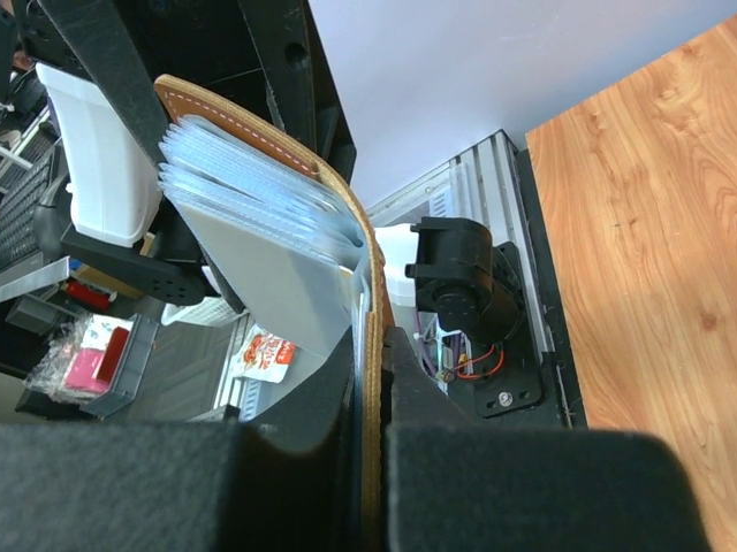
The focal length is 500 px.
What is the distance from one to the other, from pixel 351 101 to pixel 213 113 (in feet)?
1.906

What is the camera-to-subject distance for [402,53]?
24.25 inches

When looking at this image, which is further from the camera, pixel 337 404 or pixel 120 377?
pixel 120 377

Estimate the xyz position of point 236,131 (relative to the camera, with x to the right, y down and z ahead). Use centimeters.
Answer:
(-3.3, -3.7, 12.8)

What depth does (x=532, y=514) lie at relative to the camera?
3.0 centimetres

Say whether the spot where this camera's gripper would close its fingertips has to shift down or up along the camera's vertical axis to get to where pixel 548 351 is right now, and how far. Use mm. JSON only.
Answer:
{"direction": "down", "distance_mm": 54}

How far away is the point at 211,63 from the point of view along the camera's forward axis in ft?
0.624

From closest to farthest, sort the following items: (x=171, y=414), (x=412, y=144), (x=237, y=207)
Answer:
(x=237, y=207)
(x=412, y=144)
(x=171, y=414)

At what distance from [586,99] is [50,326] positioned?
14.882 feet

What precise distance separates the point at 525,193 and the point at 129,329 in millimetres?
3516

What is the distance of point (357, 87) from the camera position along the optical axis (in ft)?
2.161

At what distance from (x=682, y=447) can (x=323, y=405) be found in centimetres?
37.2

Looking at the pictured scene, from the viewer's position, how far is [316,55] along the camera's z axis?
0.191 metres

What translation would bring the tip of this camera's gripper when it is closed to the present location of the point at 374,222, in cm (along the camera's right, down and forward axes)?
(0.8, -10.5, 64.7)

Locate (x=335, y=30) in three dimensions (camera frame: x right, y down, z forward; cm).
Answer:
(-3.9, -29.9, 60.1)

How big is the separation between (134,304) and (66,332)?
61.1 cm

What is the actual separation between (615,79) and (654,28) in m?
0.072

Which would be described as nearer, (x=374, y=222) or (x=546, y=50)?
(x=546, y=50)

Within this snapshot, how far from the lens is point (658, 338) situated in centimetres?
40.2

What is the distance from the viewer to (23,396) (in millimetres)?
3567

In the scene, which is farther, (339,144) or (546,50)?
(546,50)

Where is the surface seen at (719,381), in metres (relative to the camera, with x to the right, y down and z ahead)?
(0.265, 0.080, 0.356)

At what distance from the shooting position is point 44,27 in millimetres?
264

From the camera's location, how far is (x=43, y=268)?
0.557 meters

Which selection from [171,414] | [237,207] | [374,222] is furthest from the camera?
[171,414]

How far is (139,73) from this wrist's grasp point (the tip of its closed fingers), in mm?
121

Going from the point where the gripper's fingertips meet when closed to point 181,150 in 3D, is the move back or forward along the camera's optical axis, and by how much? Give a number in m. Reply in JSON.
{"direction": "back", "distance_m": 0.020}
